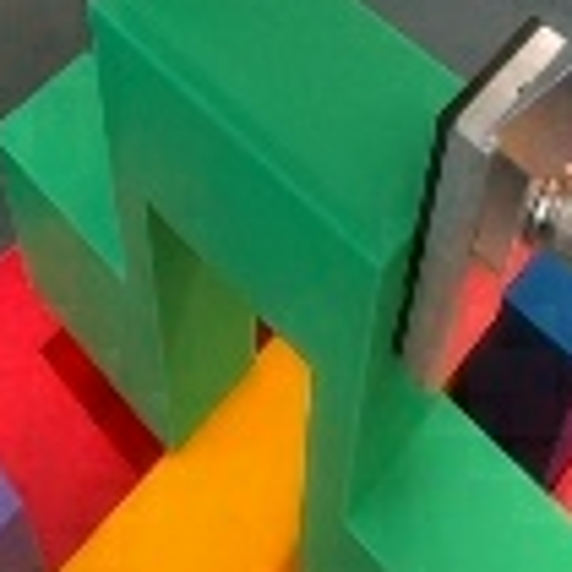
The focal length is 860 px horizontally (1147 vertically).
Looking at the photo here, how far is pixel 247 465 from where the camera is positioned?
21.0cm

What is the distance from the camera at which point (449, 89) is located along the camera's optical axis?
0.450ft

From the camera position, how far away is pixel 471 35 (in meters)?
0.424

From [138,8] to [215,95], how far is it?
0.81 inches

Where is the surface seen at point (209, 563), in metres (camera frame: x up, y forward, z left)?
(-0.049, 0.197, 0.018)

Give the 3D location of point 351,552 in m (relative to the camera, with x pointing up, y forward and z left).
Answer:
(-0.040, 0.168, -0.013)

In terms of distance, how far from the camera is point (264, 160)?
0.130m

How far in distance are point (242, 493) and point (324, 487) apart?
48 mm

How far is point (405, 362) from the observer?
13.7 cm

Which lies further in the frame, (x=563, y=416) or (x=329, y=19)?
(x=563, y=416)

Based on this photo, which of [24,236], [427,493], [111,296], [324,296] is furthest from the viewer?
[24,236]

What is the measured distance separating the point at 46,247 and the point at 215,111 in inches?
3.94

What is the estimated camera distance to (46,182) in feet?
0.668

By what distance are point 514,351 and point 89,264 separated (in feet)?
0.338

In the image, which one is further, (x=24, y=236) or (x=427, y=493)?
(x=24, y=236)

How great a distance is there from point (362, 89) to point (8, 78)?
0.927 feet

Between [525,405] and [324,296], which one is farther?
[525,405]

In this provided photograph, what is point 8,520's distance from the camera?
17.3cm

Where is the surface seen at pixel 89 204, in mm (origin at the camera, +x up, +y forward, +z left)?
(14, 201, 47)

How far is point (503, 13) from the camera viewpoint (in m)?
0.433

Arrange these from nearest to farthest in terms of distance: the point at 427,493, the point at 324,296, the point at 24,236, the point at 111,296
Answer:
the point at 324,296 < the point at 427,493 < the point at 111,296 < the point at 24,236

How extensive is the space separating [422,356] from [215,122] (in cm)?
4.2

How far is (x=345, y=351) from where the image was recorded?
0.444 feet
